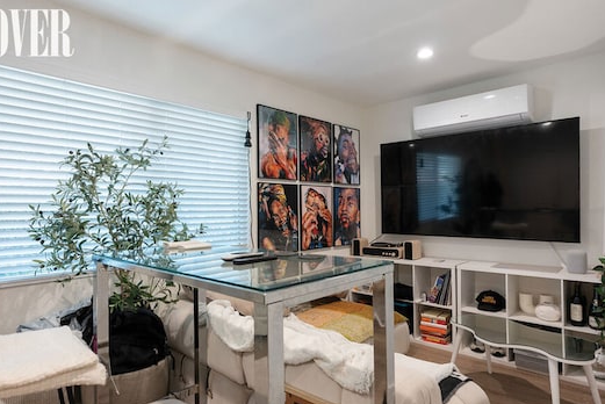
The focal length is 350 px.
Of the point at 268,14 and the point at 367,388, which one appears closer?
the point at 367,388

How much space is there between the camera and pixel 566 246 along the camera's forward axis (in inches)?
124

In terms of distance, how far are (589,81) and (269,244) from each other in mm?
2978

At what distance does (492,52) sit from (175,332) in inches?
121

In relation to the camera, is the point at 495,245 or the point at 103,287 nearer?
the point at 103,287

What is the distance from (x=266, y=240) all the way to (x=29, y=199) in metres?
1.78

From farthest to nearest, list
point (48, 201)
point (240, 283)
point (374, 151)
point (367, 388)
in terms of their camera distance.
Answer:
point (374, 151)
point (48, 201)
point (367, 388)
point (240, 283)

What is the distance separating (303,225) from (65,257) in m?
2.16

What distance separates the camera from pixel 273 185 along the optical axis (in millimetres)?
3244

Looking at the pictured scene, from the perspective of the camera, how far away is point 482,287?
349 cm

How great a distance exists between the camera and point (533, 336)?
2755 mm

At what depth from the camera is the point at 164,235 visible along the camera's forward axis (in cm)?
185

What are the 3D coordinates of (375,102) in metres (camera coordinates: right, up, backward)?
(0.84, 1.15, -4.21)

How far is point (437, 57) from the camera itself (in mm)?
2966

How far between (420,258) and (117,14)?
3390 mm

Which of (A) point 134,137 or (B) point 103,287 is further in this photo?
(A) point 134,137

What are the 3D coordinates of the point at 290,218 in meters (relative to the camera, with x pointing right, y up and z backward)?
(-0.12, -0.16, -3.39)

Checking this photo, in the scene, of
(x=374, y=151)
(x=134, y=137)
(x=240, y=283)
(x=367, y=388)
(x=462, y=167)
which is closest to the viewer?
(x=240, y=283)

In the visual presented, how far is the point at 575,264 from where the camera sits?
2882 mm

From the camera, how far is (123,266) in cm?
115

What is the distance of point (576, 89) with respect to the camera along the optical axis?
3.11 m

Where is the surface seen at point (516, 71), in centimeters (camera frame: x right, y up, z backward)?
(193, 118, -334)

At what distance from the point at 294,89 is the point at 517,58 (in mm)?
1910
